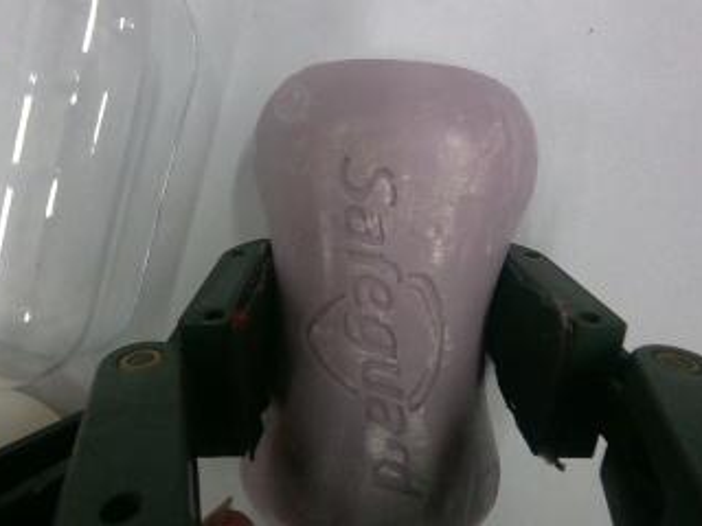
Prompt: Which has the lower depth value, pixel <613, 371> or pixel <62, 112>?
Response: pixel <613, 371>

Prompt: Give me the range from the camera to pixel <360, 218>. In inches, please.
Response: 2.7

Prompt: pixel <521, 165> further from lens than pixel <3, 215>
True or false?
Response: False

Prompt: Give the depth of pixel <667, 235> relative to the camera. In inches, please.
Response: 4.2

